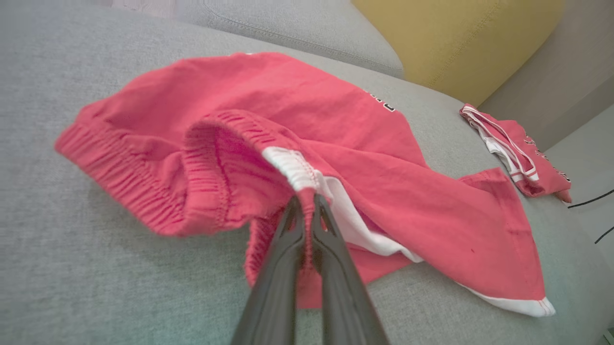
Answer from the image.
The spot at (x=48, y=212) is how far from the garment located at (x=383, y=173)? roughly 0.191 m
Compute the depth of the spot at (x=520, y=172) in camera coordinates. roughly 0.326 m
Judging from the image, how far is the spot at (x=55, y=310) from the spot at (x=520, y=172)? roughly 0.478 m
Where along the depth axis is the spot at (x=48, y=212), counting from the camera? roughly 0.102 m
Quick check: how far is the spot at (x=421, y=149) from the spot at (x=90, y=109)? roughly 0.279 m
